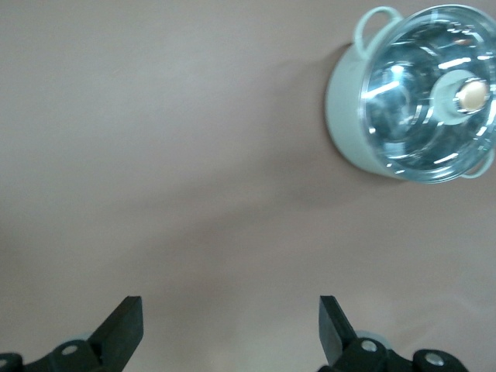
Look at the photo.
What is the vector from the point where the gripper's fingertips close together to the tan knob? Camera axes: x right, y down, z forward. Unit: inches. (11.1, -6.9, 7.9)
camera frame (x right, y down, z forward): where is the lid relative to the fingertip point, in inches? (10.2, -6.9, 10.0)
